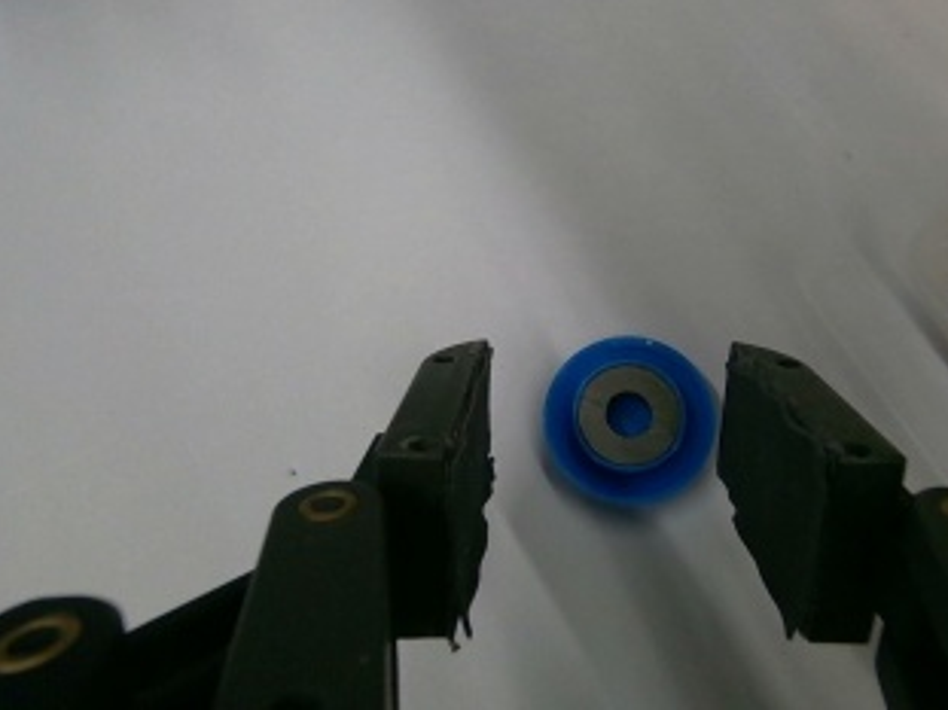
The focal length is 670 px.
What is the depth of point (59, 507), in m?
0.125
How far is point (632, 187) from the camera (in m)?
0.137
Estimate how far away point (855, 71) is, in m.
0.142
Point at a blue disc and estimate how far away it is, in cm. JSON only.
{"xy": [629, 409], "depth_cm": 11.8}
